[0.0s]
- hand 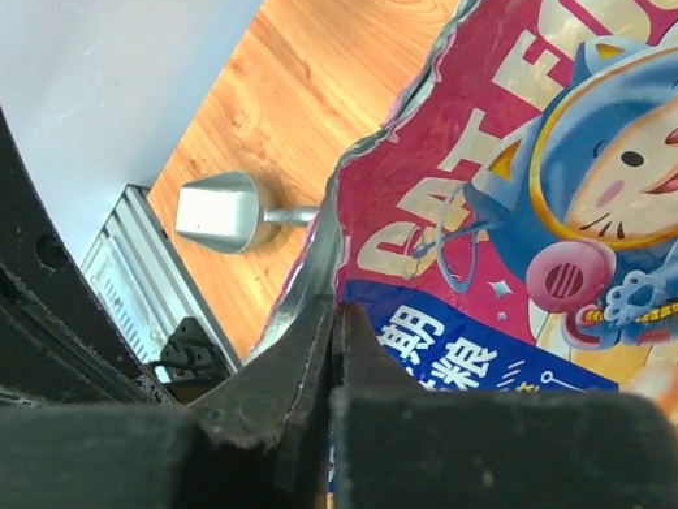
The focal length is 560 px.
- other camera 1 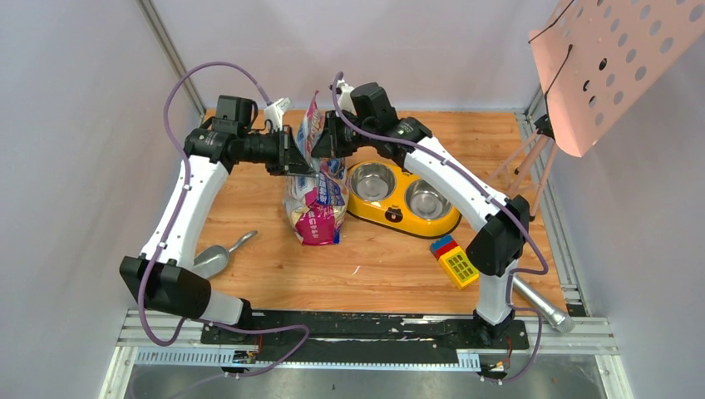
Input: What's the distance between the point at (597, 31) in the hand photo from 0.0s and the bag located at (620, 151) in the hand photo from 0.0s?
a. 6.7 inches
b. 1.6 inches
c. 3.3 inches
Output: b.
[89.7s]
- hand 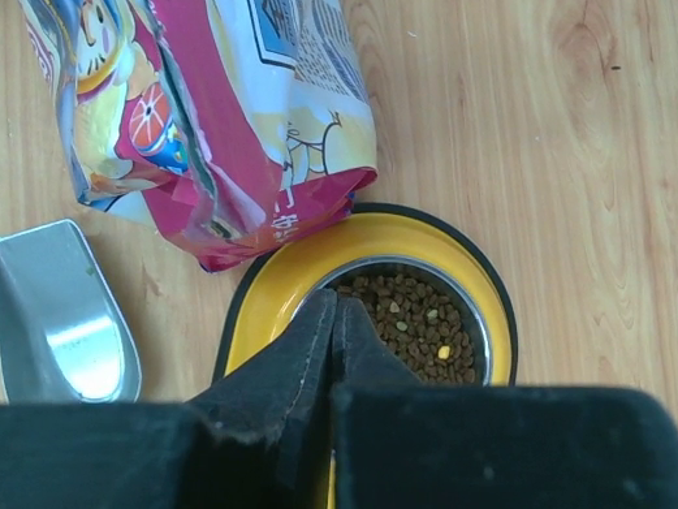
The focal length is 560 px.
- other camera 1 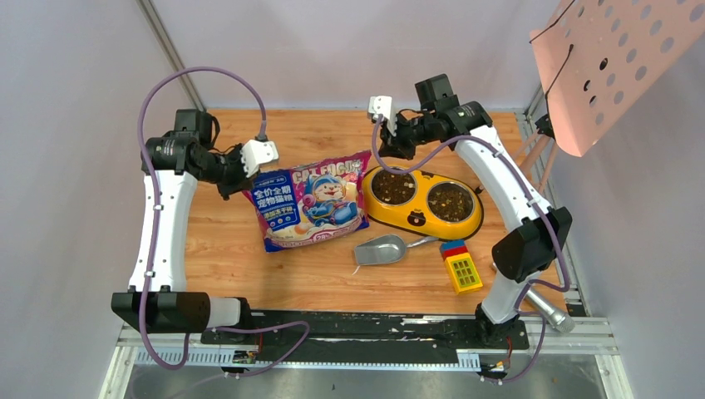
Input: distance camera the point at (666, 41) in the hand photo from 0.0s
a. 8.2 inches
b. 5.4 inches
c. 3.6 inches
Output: b.
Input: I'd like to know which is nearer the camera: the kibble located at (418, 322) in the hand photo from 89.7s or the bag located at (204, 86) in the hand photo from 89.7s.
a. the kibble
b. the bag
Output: b.
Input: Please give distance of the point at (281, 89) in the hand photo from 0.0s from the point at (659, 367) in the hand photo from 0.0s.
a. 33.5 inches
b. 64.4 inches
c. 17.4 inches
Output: c.
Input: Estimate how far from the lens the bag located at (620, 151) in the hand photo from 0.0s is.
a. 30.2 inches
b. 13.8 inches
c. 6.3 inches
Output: c.
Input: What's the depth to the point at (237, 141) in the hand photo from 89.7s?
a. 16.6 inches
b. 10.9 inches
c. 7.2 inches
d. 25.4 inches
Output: c.
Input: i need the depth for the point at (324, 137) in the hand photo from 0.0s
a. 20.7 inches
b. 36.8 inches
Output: a.
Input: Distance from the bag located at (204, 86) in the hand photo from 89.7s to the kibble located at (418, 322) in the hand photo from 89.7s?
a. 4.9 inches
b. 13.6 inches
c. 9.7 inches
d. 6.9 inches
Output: c.
